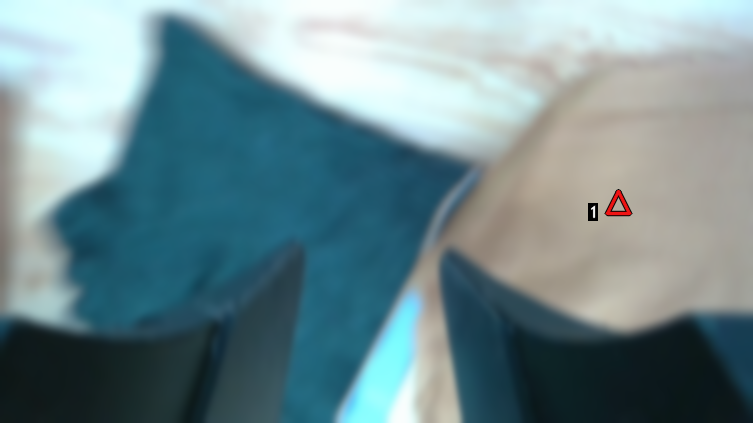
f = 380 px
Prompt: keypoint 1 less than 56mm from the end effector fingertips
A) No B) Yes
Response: A) No

